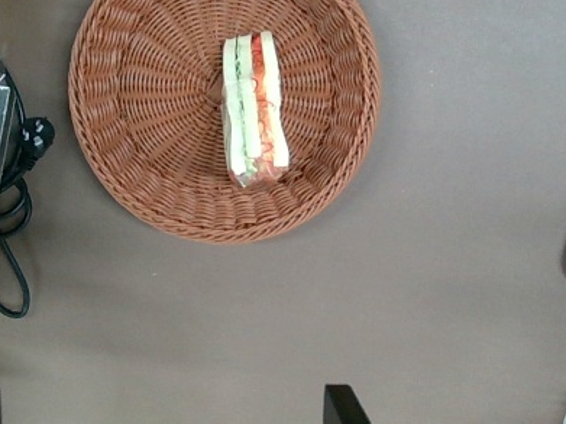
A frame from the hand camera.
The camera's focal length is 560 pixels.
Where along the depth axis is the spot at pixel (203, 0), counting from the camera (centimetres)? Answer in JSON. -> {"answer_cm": 52.8}
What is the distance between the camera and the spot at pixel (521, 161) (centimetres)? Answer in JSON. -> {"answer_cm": 60.3}
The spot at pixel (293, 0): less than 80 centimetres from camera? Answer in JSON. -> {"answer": true}
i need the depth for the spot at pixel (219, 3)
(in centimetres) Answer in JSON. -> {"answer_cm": 52.9}
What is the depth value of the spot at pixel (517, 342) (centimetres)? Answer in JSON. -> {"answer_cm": 66.0}
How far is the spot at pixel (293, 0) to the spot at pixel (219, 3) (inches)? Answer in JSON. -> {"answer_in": 2.8}
